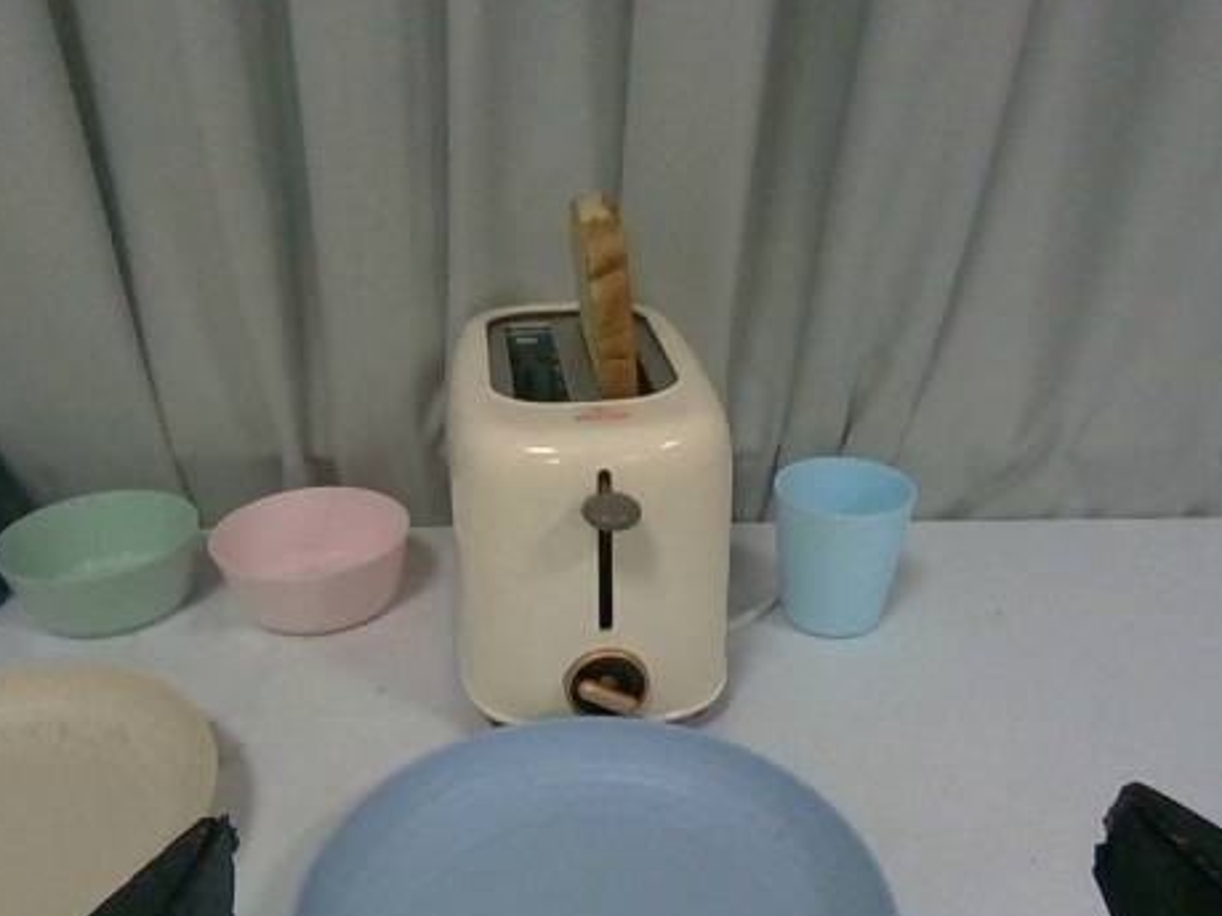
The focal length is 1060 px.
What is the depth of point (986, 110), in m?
0.555
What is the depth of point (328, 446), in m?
0.691
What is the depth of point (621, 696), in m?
0.495
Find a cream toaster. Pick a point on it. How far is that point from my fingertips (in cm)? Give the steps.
Where the fingertips would meet: at (622, 823), depth ~ 10.0 cm
Cream toaster: at (595, 504), depth ~ 44.4 cm
Ahead = object depth - fingertip depth = 44.4 - 10.0 = 34.4 cm
Right of the fingertips ~ 1.5 cm
Down from the fingertips ~ -5.6 cm
Total distance = sqrt(ahead**2 + right**2 + down**2) = sqrt(34.4**2 + 1.5**2 + (-5.6)**2) = 34.9 cm
